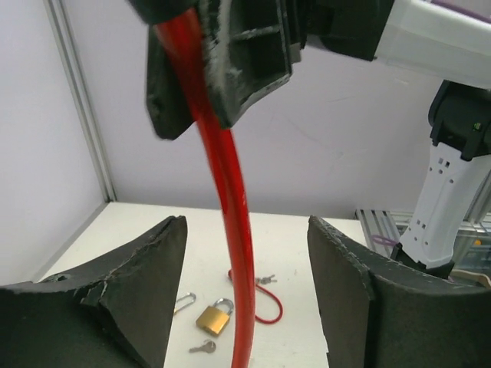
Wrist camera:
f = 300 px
(1) Q: lateral offset of the key at <209, 346> from the end effector's fingertips. Answer in inches.
Solution: 2.4 inches to the left, approximately.
(2) how far ahead along the gripper direction is the brass padlock
Answer in inches.
Solution: I'd say 3.0 inches.
(3) How far in front of the tool tip does the key at <209, 346> sit along the gripper's axis, ignoring sideways offset in inches?
Solution: Close to 1.3 inches.
(4) am i left of the brass padlock
Solution: No.
